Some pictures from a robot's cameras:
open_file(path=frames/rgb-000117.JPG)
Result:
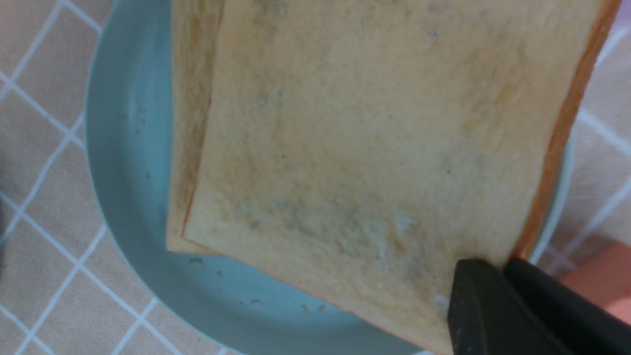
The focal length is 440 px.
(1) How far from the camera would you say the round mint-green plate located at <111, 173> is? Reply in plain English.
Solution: The depth of the round mint-green plate located at <111, 173> is 19.8 cm.
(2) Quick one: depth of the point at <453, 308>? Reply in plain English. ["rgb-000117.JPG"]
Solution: The range from the camera to the point at <453, 308> is 11.5 cm.
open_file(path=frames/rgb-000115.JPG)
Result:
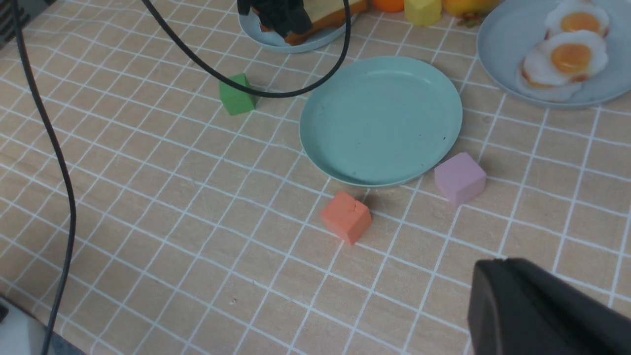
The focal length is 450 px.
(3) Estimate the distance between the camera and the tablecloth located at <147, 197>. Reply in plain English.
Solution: Measured from the camera, the tablecloth located at <147, 197> is 56.7 cm away.
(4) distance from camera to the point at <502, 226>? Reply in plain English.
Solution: Seen from the camera, the point at <502, 226> lies at a depth of 44.4 cm.
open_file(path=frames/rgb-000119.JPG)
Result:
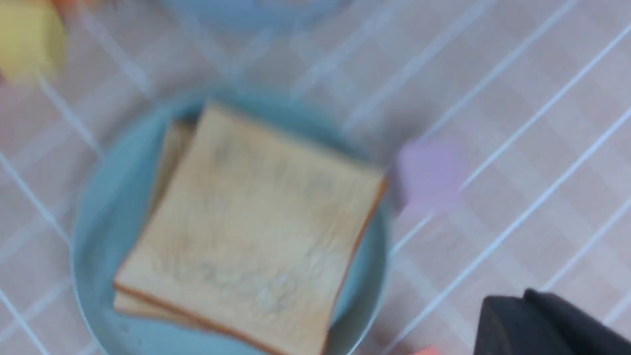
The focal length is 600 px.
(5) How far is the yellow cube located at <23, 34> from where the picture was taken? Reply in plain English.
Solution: The yellow cube located at <23, 34> sits 34.5 cm from the camera.
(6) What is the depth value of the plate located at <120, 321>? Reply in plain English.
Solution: Along the camera's viewing axis, the plate located at <120, 321> is 32.7 cm out.
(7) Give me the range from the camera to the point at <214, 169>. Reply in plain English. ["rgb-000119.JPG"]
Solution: The distance between the lens and the point at <214, 169> is 31.3 cm.
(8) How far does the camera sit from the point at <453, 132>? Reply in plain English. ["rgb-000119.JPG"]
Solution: The depth of the point at <453, 132> is 38.1 cm.
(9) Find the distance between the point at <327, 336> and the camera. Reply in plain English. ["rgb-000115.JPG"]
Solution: The range from the camera to the point at <327, 336> is 43.0 cm.
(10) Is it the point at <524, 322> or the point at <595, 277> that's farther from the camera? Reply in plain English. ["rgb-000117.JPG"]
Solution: Of the point at <524, 322> and the point at <595, 277>, the one farther from the camera is the point at <595, 277>.
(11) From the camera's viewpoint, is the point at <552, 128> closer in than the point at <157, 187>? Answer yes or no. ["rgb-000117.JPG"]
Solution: yes
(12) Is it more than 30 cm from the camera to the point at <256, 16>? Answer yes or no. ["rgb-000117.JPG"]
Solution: no
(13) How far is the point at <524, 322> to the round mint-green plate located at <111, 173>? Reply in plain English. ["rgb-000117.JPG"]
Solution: The 3D distance between the point at <524, 322> and the round mint-green plate located at <111, 173> comes to 17.4 cm.
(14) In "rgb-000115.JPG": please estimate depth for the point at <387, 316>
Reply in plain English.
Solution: The point at <387, 316> sits 42.6 cm from the camera.
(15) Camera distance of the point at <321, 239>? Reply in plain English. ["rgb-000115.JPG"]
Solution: Along the camera's viewing axis, the point at <321, 239> is 48.4 cm out.
